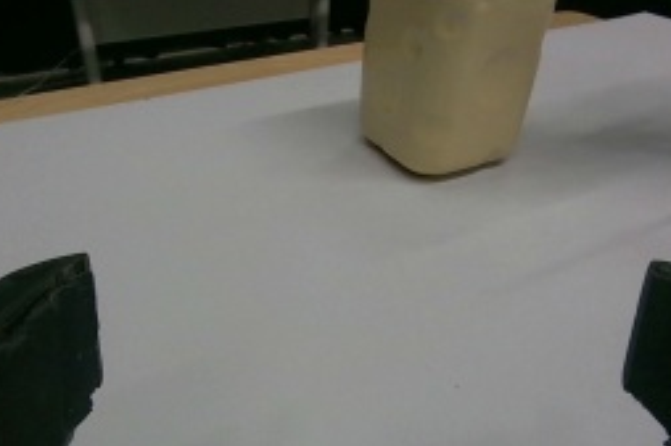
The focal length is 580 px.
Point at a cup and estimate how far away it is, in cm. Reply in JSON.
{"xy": [463, 3], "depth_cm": 28.3}
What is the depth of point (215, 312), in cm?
25.5
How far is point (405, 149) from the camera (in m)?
0.344
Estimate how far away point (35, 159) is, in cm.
35.7
